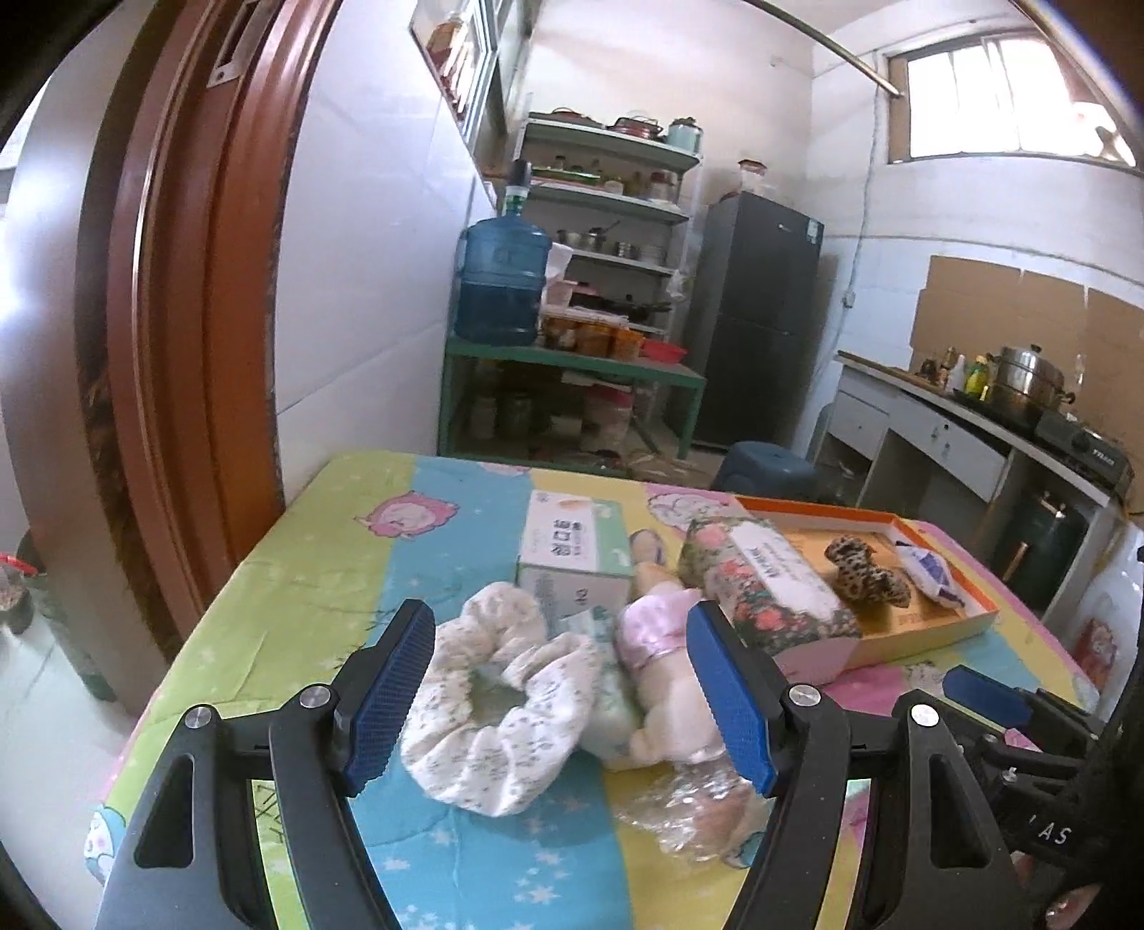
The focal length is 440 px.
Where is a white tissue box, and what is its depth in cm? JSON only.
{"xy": [573, 563], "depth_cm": 24.3}
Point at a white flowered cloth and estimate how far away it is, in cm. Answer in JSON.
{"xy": [490, 770], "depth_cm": 14.8}
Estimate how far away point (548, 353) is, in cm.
127.4
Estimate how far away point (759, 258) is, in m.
1.977
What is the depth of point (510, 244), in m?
1.172
